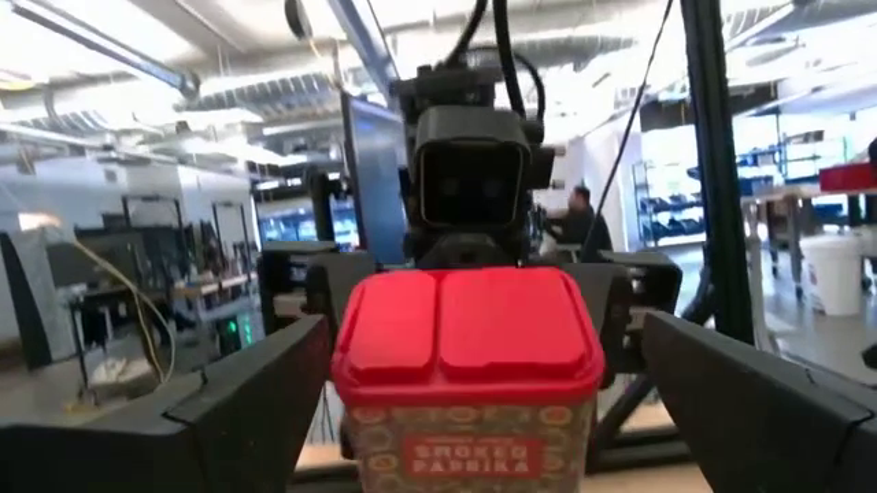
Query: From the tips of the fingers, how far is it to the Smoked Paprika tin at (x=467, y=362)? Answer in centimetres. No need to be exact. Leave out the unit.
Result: 1
